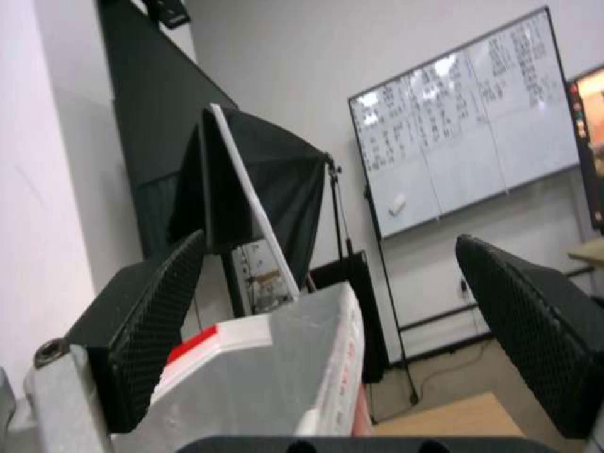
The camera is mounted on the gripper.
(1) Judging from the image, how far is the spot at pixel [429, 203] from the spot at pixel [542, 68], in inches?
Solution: 41.3
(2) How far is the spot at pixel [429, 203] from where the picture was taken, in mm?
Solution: 2341
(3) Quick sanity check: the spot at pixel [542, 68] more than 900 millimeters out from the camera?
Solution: Yes.
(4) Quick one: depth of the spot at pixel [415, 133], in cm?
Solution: 233.4
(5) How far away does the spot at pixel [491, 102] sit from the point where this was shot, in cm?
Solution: 223.4
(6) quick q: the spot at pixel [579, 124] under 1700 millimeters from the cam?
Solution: Yes.
